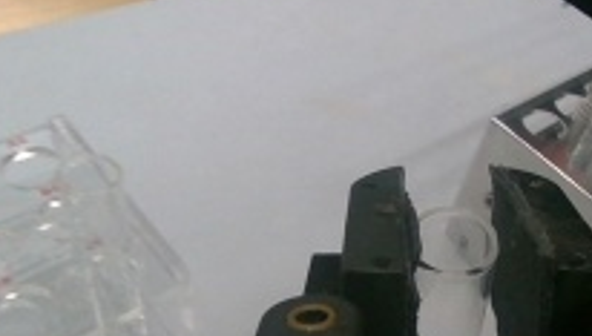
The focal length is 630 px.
Am I right that the surface at (248, 41) is closer to the camera than the surface at (33, 116), or not?
[1] No
[2] Yes

1

What's the depth to the surface at (87, 193)?
[1] 6.7cm
[2] 34.6cm
[3] 20.1cm
[4] 11.6cm

3

Which is further into the scene, the surface at (67, 168) or the surface at (466, 27)?
[1] the surface at (466, 27)
[2] the surface at (67, 168)

1

Quick check: how far is the surface at (535, 61) from the surface at (248, 41)?
[1] 42.2cm
[2] 19.3cm
[3] 92.4cm
[4] 202.6cm

2

